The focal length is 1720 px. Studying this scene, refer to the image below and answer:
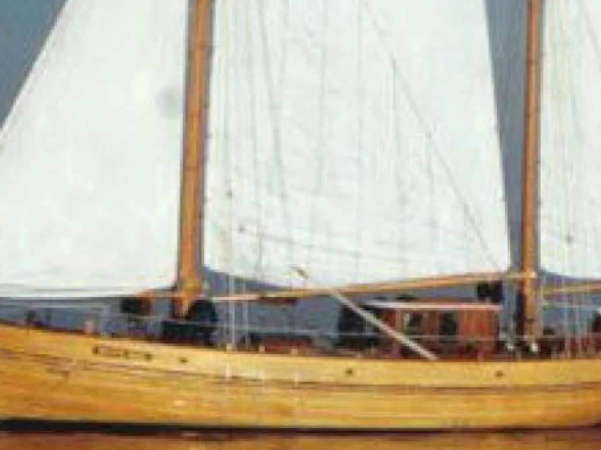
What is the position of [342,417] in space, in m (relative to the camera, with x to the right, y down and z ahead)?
(0.96, 4.35, 38.77)

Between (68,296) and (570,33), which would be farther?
(570,33)

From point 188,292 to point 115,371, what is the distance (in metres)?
2.78

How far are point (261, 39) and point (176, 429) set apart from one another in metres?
9.24

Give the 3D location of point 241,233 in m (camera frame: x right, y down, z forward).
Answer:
(-1.35, 0.19, 39.36)

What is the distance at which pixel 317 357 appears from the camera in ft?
124

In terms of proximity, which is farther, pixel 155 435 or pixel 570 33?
pixel 570 33

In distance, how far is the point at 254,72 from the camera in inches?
1573

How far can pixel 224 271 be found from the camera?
39099mm

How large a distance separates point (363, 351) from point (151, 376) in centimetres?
535

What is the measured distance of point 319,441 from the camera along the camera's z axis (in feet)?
124

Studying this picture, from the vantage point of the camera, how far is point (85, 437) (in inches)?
1447

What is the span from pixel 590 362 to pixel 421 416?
463cm

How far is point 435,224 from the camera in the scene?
135 feet

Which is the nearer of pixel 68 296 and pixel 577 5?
pixel 68 296

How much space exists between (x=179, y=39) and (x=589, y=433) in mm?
13829

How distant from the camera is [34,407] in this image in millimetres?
36995

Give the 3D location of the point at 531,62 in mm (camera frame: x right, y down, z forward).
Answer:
(5864, -4125, 43767)

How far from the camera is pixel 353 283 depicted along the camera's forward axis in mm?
40761

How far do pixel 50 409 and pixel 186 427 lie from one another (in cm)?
304

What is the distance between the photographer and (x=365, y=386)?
127 feet
